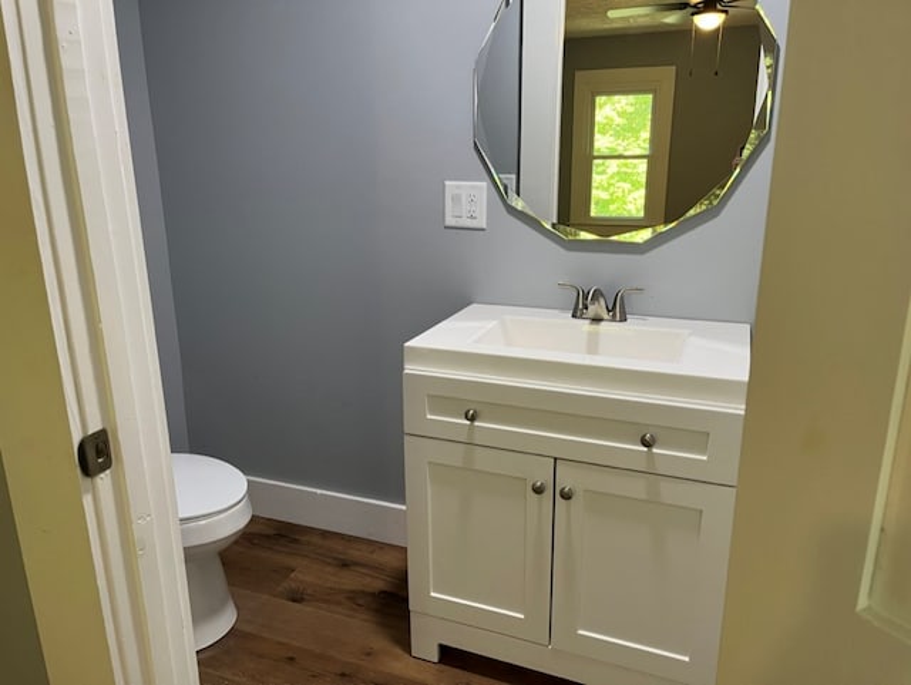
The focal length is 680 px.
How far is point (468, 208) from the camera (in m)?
1.973
